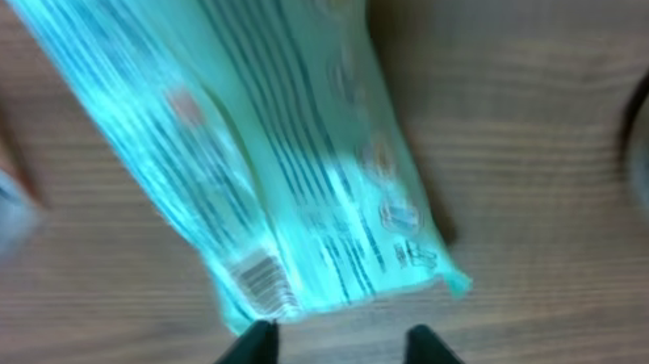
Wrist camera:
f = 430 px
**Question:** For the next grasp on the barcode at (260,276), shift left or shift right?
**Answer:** Left.

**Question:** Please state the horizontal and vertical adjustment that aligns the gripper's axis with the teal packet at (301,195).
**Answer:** 11 millimeters to the left, 26 millimeters up.

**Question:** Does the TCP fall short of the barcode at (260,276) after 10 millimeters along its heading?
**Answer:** Yes.

